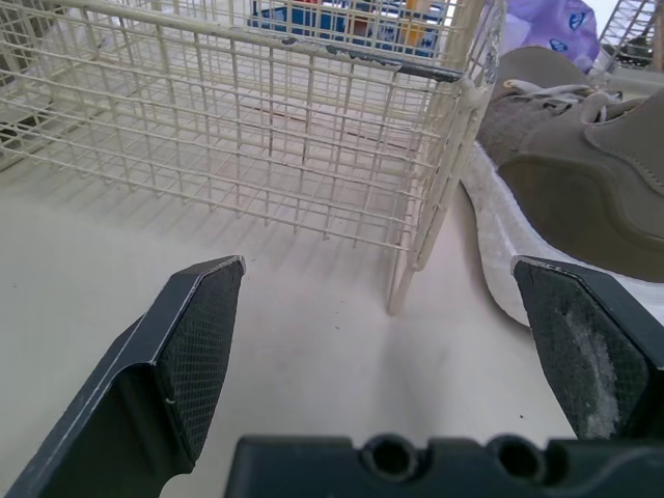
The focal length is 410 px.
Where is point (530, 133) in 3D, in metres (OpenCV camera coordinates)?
(0.092, -0.054, 0.187)

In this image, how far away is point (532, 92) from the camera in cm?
23.1

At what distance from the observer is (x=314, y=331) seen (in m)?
0.166

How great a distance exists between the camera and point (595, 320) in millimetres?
69

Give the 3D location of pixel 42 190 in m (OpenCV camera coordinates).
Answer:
(-0.152, -0.031, 0.208)

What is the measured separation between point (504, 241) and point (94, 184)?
0.213m

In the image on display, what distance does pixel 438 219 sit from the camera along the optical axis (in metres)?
0.135

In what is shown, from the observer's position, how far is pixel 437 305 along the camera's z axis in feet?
0.603

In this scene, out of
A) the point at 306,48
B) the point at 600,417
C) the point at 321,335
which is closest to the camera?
the point at 600,417

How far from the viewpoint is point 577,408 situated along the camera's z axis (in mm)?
74

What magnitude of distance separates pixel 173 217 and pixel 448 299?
0.141 meters

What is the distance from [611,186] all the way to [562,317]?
0.269ft

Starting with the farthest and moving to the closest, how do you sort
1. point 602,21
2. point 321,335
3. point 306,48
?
point 602,21 → point 321,335 → point 306,48

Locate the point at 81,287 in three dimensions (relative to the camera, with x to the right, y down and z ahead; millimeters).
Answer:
(-105, 16, 167)

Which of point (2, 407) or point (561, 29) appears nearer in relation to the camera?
point (2, 407)

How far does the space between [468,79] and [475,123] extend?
12 mm

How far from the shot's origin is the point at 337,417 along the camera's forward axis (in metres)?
0.141

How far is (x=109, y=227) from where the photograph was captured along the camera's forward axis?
194 mm

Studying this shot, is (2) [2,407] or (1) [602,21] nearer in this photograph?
(2) [2,407]

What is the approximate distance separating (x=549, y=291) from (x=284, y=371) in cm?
9.9

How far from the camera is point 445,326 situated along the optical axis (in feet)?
0.576

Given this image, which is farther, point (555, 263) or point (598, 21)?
point (598, 21)

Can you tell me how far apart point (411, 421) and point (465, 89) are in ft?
0.363
